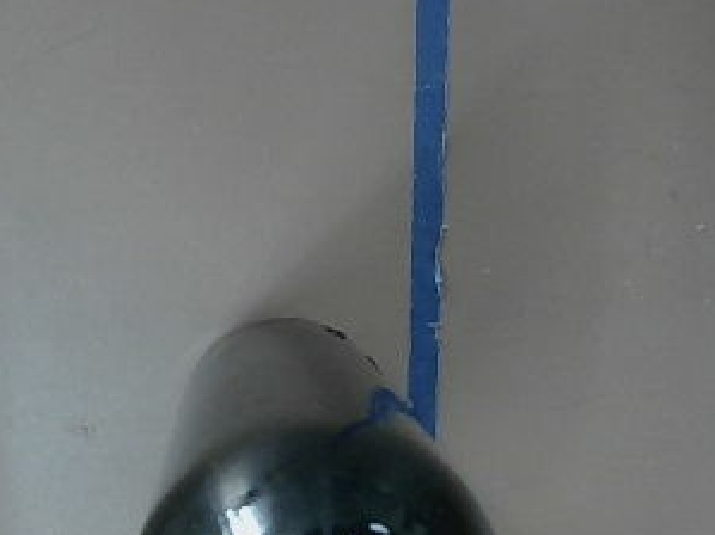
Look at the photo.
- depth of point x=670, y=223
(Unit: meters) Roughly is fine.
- 0.35 meters
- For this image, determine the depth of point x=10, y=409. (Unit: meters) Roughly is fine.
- 0.34 meters
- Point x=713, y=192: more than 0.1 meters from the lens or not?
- yes
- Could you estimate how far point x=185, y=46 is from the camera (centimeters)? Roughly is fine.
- 33 centimeters
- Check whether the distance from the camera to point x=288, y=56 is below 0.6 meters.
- yes
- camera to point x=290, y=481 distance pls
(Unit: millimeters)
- 193 millimeters
